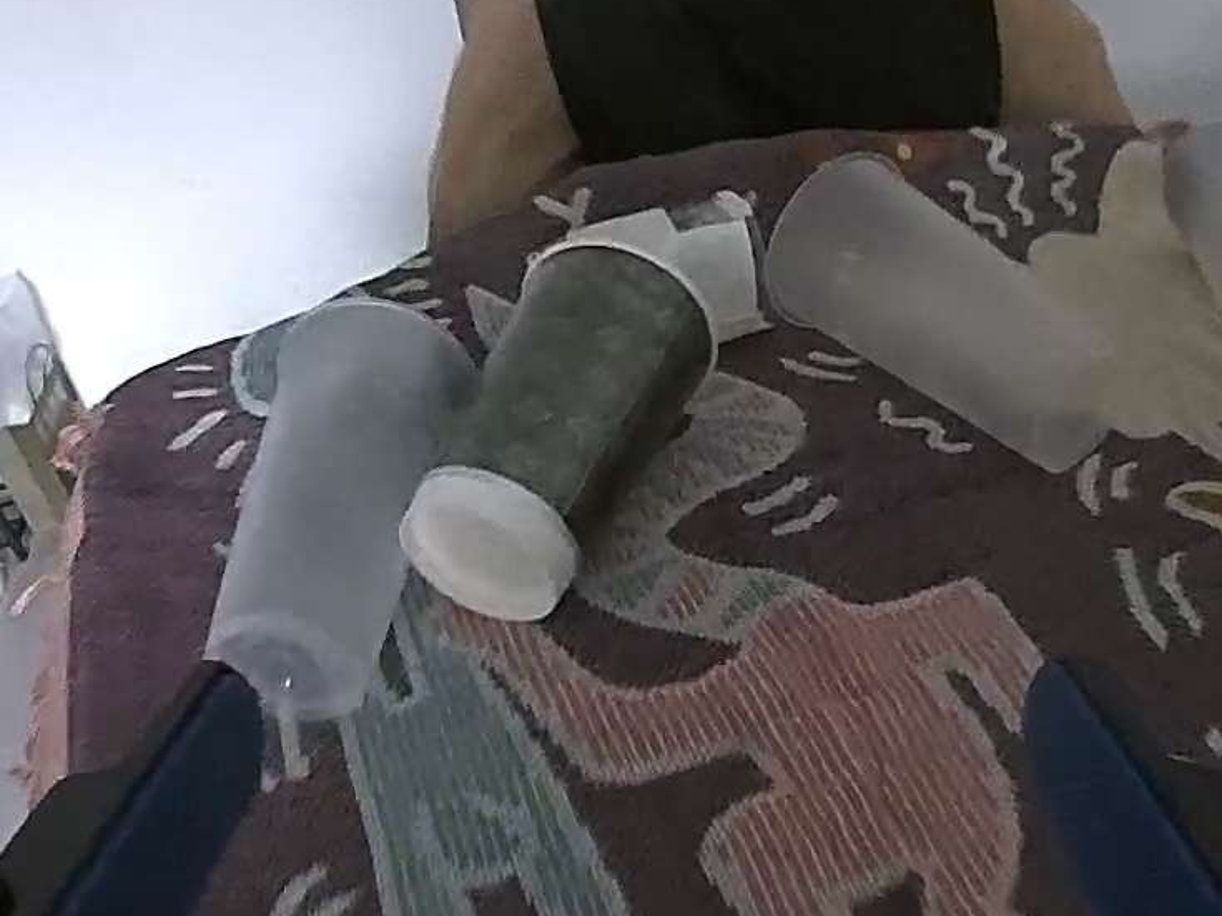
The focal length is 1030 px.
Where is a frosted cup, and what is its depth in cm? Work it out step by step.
Position in the image: (873, 265)
Opposite edges: (908, 384), (990, 243)
Size in pixels = √((990 - 908)² + (384 - 243)²) = 163 px
Real size ≈ 6.8 cm
Depth = focal length · real size / size in pixels = 1030 · 6.8 / 163 = 43.0 cm
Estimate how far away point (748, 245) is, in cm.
45.5
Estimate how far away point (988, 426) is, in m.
0.39
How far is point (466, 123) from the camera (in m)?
0.63
